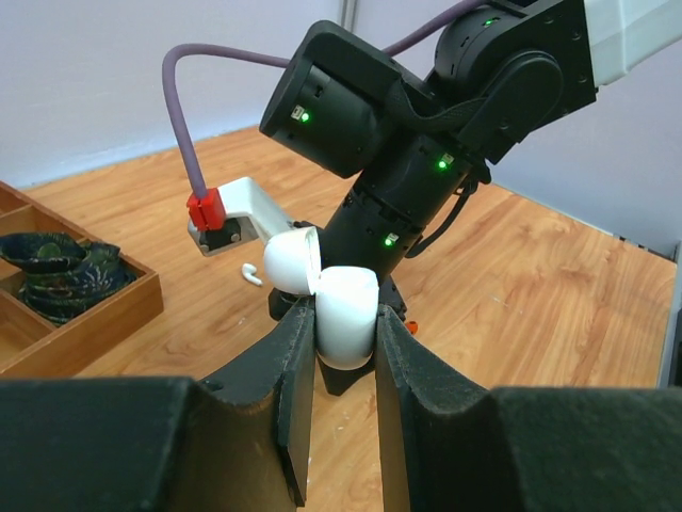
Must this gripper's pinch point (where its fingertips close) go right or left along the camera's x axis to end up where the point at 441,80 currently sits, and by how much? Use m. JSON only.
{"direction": "right", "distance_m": 0.055}

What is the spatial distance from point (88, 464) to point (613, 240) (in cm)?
75.1

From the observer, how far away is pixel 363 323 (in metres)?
0.126

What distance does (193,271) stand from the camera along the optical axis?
1.471 ft

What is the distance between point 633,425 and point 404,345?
0.071 metres

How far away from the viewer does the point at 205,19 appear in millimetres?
630

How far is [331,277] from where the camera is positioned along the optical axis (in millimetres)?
130

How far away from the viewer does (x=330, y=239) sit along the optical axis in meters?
0.277

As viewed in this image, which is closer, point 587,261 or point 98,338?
point 98,338

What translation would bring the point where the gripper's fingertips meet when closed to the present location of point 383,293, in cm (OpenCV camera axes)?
(2.5, 0.5, 13.8)

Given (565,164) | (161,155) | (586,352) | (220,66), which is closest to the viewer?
(586,352)

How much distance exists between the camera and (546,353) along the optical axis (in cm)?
43.1

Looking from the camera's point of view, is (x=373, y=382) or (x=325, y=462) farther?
(x=373, y=382)

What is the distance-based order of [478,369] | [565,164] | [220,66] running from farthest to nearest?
[565,164] → [220,66] → [478,369]

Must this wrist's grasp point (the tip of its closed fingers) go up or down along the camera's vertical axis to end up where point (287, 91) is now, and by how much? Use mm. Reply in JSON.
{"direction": "up", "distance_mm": 103}

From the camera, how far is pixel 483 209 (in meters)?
0.655

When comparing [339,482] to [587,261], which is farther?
[587,261]

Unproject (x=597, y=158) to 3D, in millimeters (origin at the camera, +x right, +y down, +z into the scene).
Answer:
(427, -173, 705)

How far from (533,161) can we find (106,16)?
2.335 feet

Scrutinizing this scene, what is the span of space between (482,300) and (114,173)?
1.707 feet

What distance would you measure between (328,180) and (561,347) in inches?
15.63

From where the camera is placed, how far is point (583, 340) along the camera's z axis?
45.4 centimetres

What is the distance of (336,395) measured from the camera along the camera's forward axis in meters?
0.331

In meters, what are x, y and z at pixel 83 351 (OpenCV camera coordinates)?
(-0.212, 0.074, 0.331)

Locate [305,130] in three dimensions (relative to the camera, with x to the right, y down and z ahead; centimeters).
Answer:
(-2.3, -6.9, 22.1)

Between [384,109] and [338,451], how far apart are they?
0.813 feet

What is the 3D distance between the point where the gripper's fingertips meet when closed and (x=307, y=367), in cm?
4.0
